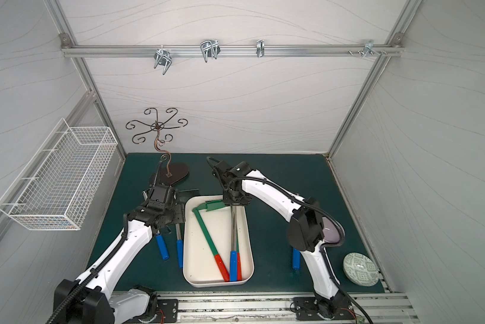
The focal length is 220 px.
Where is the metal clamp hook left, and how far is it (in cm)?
(162, 57), 77.7 cm
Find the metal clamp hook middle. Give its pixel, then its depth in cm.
(209, 49), 78.5 cm
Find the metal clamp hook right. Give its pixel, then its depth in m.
(369, 47), 0.779 m
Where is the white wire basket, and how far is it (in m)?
(57, 187), 0.702 m
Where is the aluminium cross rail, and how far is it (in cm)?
(163, 51), 78.7 cm
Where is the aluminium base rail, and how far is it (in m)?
(398, 307), 0.777 m
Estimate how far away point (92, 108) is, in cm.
97.6
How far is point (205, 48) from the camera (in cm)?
77.9
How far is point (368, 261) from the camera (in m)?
0.82
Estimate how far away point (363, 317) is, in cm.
72.4
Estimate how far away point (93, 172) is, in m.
0.68
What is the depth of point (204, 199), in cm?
98.0
